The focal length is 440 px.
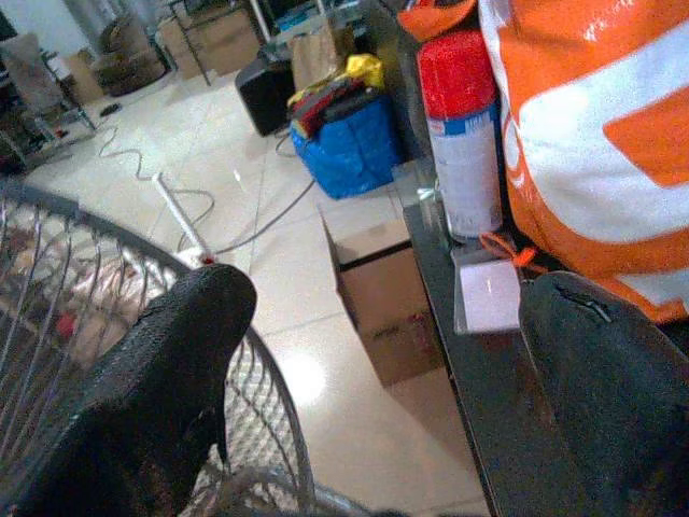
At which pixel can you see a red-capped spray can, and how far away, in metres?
(464,139), 0.380 metres

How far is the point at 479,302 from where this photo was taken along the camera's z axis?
1.358 feet

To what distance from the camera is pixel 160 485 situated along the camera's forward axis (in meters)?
0.064

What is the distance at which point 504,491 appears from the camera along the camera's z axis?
307mm

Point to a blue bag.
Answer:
[351, 147]

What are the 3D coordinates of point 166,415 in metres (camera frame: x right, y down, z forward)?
(-0.027, 0.023, 0.064)

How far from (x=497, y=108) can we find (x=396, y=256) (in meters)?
0.615

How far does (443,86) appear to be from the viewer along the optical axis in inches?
14.14

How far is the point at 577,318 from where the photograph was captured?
0.255ft

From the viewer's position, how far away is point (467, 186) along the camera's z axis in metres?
0.415

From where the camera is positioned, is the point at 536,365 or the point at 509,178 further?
the point at 509,178

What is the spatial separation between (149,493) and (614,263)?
33.7 centimetres

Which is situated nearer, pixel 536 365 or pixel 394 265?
pixel 536 365

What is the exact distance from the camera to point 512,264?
0.434 m

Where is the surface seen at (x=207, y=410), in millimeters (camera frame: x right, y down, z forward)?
(-24, 26, 76)

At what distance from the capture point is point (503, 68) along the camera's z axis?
302mm

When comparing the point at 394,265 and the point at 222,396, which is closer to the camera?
the point at 222,396

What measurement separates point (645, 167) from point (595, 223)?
0.162 ft
